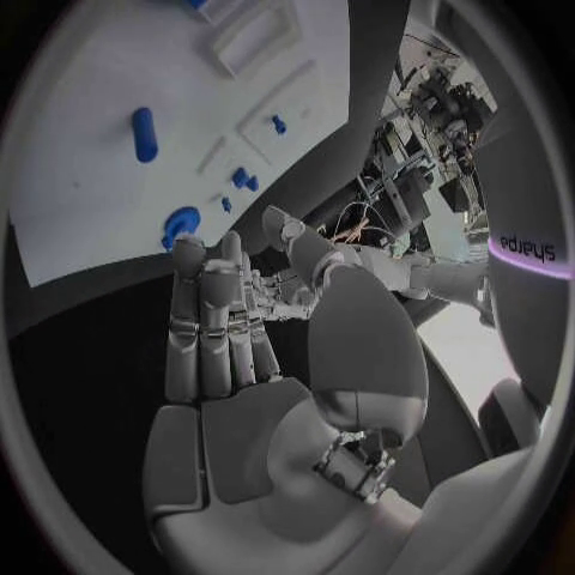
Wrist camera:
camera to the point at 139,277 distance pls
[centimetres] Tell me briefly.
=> It's 27.2 cm away.
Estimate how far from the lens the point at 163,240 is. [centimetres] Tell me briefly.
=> I'd say 22.9 cm.
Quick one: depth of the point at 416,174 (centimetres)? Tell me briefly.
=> The point at 416,174 sits about 104.2 cm away.
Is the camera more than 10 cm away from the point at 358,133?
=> Yes
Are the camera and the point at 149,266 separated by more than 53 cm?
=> No
